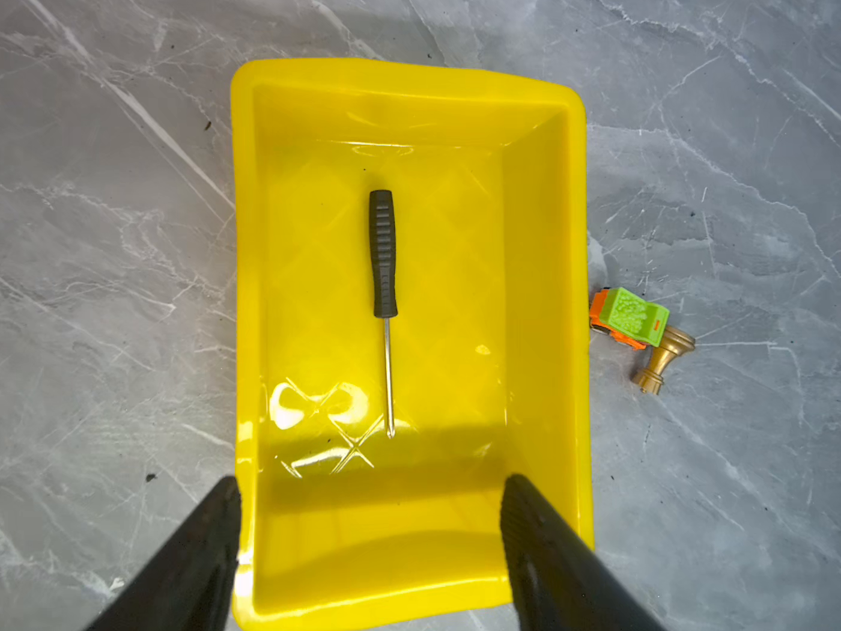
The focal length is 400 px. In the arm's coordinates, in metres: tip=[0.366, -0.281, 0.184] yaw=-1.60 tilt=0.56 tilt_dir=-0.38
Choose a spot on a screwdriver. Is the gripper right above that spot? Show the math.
Screwdriver: at (382, 224)
Going straight down, the gripper lands at: (326, 369)
Offset right in the image ≈ 0.033 m
Offset up in the image ≈ 0.085 m
Image right, in the arm's axes = (cos(yaw), sin(yaw)) = (cos(-1.60), sin(-1.60)) = (-0.029, -1.000)
Image up, in the arm's axes = (-sin(yaw), cos(yaw)) = (1.000, -0.029)
Move = offset right × image right + offset up × image up = 0.033 × (-0.029, -1.000) + 0.085 × (1.000, -0.029) = (0.084, -0.035) m
Goal = tip + move = (0.366, -0.281) + (0.084, -0.035) = (0.450, -0.316) m
Distance to move = √(0.084² + (-0.035)²) = 0.091 m
Lined up (within 0.02 m)? 0.091 ≥ 0.02, so no
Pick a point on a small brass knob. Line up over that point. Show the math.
Small brass knob: at (679, 342)
Going straight down, the gripper lands at: (326, 369)
Offset right in the image ≈ 0.240 m
Offset up in the image ≈ 0.012 m
Image right, in the arm's axes = (cos(yaw), sin(yaw)) = (cos(-1.60), sin(-1.60)) = (-0.029, -1.000)
Image up, in the arm's axes = (-sin(yaw), cos(yaw)) = (1.000, -0.029)
Move = offset right × image right + offset up × image up = 0.240 × (-0.029, -1.000) + 0.012 × (1.000, -0.029) = (0.005, -0.240) m
Goal = tip + move = (0.366, -0.281) + (0.005, -0.240) = (0.371, -0.521) m
Distance to move = √(0.005² + (-0.240)²) = 0.240 m
Already lined up (within 0.02 m)? 0.240 ≥ 0.02, so no
